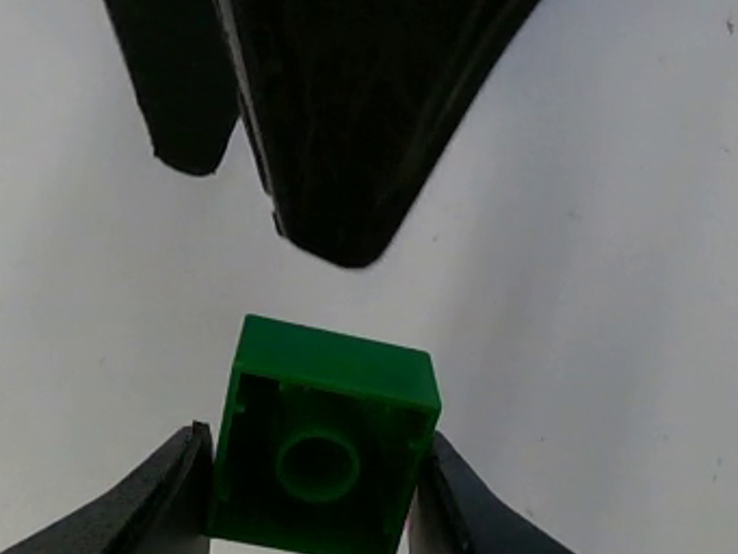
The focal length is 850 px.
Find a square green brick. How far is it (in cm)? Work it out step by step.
Pixel: (332, 414)
Opposite edges: (301, 552), (347, 336)
Apparent size = √((347 - 301)² + (552 - 336)²) = 221 px
Real size ≈ 3.5 cm
Distance from the camera = focal length · real size / apparent size = 850 · 3.5 / 221 = 13.5 cm
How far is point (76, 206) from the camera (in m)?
0.411
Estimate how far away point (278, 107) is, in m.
0.088
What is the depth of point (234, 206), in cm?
41.2
